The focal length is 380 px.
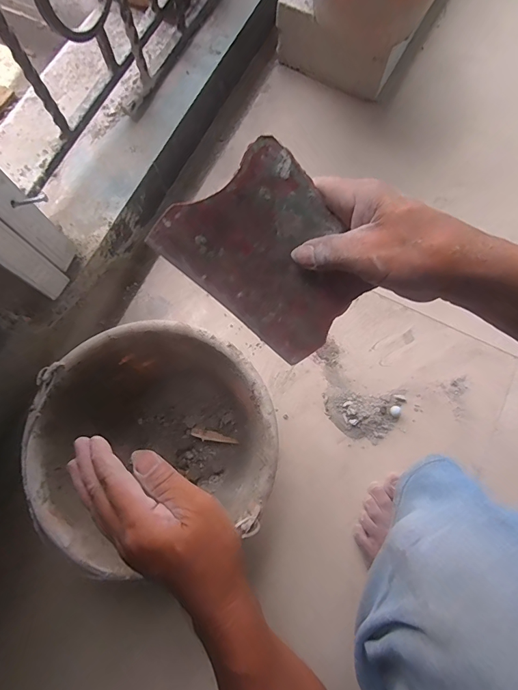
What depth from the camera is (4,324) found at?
0.433 m

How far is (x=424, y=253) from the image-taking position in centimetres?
23.7

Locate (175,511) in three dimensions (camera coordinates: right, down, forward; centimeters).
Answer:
(-5.9, 11.8, 27.0)

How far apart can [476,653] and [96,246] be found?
0.538 metres

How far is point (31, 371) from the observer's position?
19.32 inches

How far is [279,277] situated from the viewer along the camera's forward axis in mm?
312

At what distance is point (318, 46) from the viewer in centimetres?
62.0

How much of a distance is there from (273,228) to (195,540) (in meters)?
0.229

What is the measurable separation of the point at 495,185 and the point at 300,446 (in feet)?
2.288

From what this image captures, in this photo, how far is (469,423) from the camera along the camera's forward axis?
21.25 inches

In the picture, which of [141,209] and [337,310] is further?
[141,209]

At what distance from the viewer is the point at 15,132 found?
0.555 meters

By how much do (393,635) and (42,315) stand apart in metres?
0.484

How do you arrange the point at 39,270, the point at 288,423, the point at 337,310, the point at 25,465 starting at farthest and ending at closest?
1. the point at 288,423
2. the point at 39,270
3. the point at 25,465
4. the point at 337,310

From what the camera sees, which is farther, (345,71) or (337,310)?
(345,71)

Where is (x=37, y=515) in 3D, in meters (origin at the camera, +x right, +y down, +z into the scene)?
(-0.211, 0.162, 0.363)

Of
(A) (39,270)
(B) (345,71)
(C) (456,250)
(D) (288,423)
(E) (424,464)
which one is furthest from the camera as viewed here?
(B) (345,71)

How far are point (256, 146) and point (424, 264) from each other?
0.135 meters

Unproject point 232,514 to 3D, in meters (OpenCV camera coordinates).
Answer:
(-0.028, 0.175, 0.395)

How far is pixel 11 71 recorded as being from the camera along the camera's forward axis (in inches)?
33.42

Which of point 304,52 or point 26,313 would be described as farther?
point 304,52

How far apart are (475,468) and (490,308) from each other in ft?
1.141

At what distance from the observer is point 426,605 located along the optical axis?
181 mm
